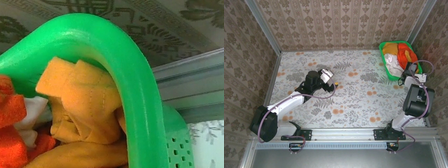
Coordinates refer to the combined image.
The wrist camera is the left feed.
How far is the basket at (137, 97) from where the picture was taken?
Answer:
8.8cm.
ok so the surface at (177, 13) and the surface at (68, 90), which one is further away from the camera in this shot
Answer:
The surface at (177, 13).
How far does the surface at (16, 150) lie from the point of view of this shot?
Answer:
13.8cm.
